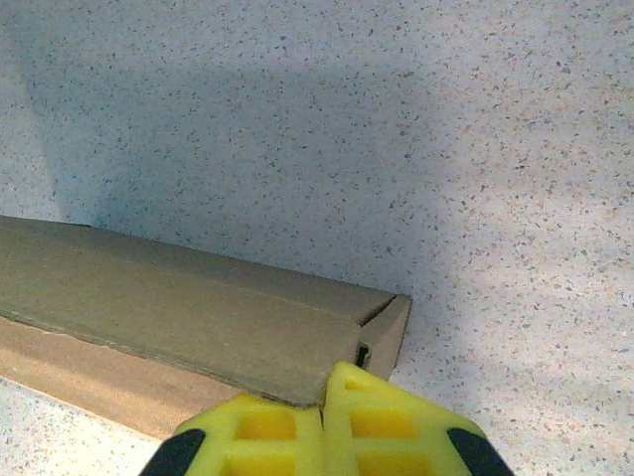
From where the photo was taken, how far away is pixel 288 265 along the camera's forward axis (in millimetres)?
291

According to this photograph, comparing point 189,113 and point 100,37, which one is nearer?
point 189,113

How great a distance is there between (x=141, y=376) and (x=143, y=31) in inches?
14.06

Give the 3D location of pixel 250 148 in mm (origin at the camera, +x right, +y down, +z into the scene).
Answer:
(-53, -71, 312)

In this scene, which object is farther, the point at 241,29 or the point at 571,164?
the point at 241,29

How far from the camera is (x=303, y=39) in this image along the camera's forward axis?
0.31 metres

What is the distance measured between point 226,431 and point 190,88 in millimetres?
329

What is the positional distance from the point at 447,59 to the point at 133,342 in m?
0.27

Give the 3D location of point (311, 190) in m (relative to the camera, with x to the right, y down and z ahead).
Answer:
(-0.004, -0.036, 0.293)

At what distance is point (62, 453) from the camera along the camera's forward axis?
1.077 feet

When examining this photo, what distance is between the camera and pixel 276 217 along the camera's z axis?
0.30 metres

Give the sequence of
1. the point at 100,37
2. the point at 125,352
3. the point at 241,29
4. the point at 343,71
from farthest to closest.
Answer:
the point at 100,37 → the point at 241,29 → the point at 343,71 → the point at 125,352

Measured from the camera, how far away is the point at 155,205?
331 millimetres

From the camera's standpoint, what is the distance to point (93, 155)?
35.7 centimetres

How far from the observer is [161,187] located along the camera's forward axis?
331 millimetres

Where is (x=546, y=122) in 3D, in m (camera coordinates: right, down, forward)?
(0.150, -0.076, 0.253)

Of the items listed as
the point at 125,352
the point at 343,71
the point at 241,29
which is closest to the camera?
the point at 125,352

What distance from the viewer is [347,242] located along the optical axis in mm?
281

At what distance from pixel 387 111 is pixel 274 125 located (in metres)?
0.09

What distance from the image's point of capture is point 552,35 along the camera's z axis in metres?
0.26

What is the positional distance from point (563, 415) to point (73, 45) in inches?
20.14

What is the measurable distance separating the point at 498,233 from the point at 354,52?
0.17 meters

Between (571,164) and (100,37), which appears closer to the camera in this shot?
(571,164)
